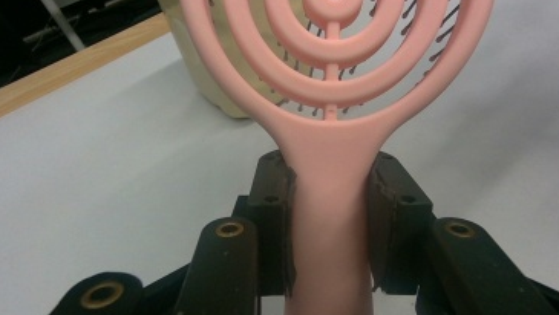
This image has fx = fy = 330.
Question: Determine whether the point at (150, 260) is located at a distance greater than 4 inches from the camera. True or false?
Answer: true

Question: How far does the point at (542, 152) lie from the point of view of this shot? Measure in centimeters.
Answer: 20.9 centimeters

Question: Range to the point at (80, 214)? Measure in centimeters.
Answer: 23.2 centimeters

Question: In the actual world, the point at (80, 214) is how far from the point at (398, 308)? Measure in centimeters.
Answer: 21.1 centimeters

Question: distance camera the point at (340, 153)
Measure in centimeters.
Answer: 7.7 centimeters

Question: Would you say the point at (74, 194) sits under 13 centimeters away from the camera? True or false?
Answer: false

